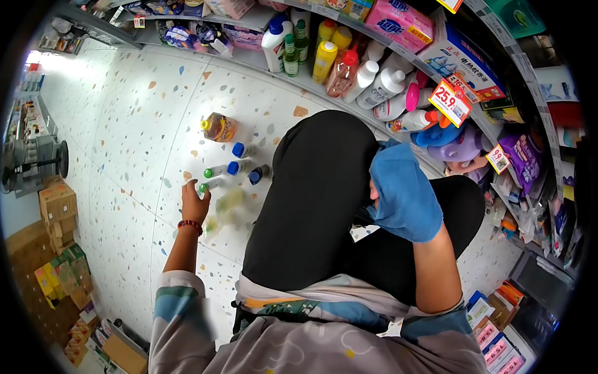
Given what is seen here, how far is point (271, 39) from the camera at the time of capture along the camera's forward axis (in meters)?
0.40

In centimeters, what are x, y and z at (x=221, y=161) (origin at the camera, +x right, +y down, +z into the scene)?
(-31.7, -10.5, 74.3)

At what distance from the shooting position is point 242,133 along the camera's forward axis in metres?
0.72

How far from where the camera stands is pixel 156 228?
2.579ft

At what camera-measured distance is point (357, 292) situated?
0.31 m

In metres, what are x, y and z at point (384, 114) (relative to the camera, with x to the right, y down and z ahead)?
(0.279, -0.235, 0.560)

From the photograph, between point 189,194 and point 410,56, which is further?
point 189,194

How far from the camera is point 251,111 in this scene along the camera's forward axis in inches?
28.05

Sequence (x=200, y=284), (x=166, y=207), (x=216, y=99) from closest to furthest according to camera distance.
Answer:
(x=200, y=284)
(x=216, y=99)
(x=166, y=207)

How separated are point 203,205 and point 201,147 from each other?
1.183 ft

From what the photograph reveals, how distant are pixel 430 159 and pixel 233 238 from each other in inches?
35.76

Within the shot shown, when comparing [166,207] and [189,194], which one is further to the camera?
[166,207]

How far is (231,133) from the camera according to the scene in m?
0.68

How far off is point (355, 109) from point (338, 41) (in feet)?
0.95

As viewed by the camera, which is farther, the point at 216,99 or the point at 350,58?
the point at 216,99

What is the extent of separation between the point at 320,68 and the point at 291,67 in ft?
0.32

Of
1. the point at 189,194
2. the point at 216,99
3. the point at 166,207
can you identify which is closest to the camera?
the point at 189,194

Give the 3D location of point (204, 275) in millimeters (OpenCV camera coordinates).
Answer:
(-483, 457, 835)

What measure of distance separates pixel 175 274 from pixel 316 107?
27.92 inches

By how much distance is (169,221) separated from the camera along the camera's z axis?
2.566ft

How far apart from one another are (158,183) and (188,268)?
0.63 meters

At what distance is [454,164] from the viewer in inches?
23.20

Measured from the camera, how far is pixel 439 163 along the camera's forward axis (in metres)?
0.66
